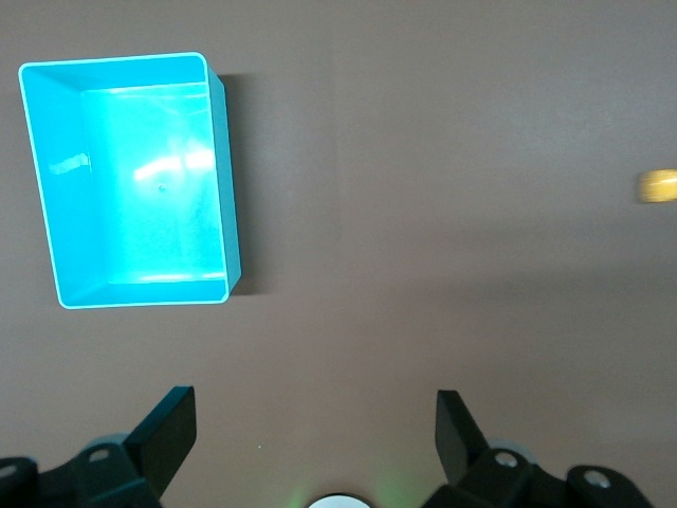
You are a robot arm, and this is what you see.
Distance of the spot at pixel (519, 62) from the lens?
59.0 cm
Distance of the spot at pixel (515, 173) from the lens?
61.7 cm
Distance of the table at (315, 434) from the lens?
70.2 cm
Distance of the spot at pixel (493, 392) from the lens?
67.9 cm
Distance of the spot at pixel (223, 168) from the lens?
58.7 cm
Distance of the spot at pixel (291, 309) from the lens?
66.4 cm
